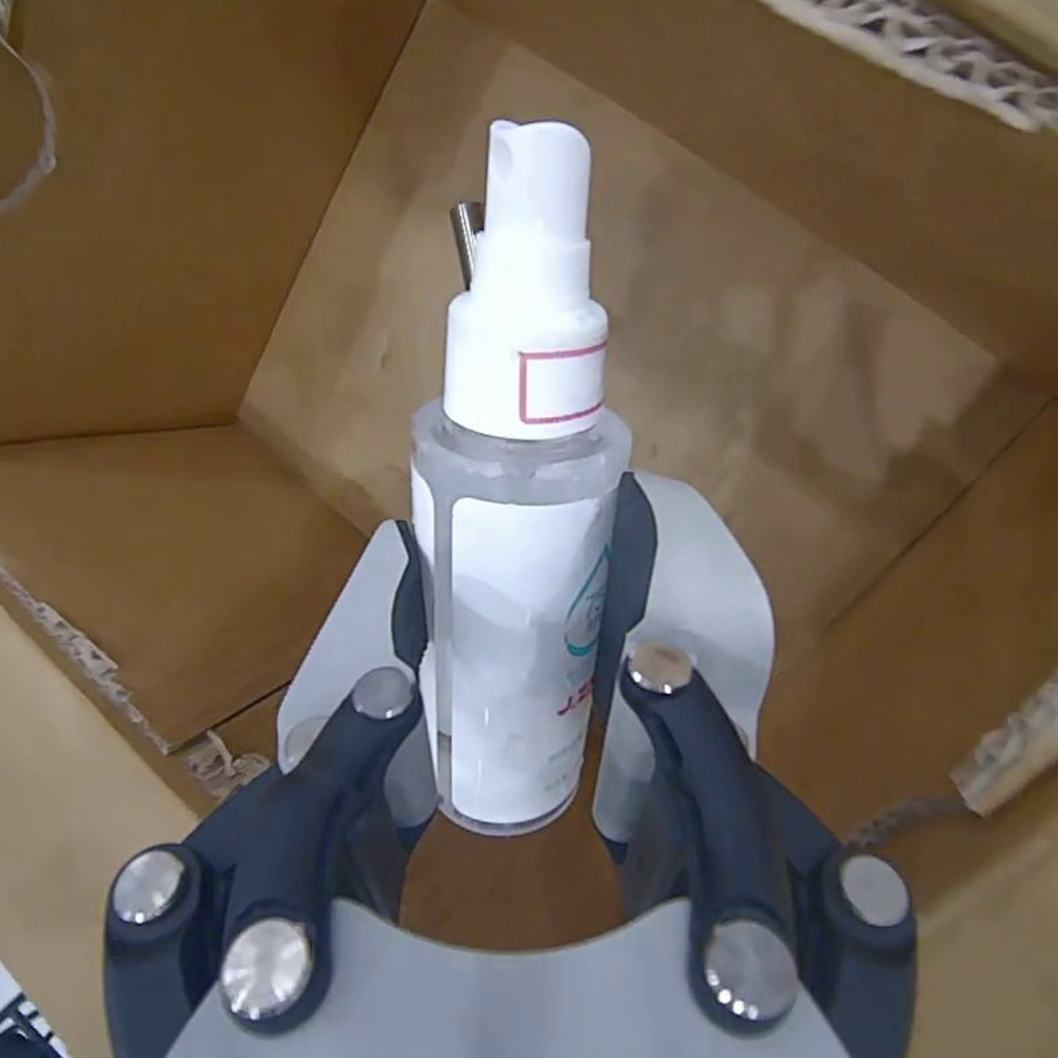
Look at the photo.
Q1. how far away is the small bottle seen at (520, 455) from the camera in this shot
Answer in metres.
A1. About 0.10 metres from the camera.

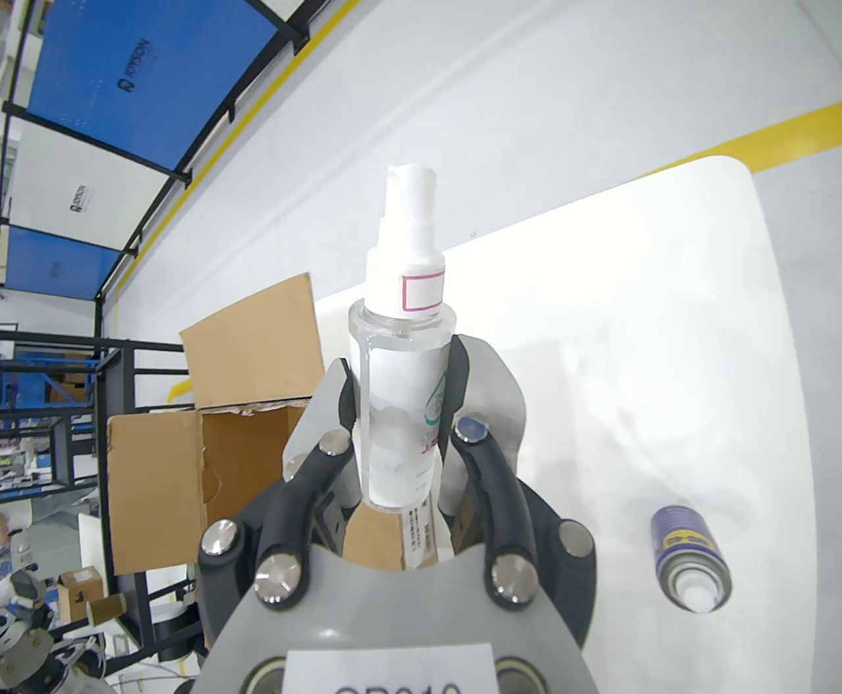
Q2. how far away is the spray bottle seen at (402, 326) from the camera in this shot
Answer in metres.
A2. About 0.10 metres from the camera.

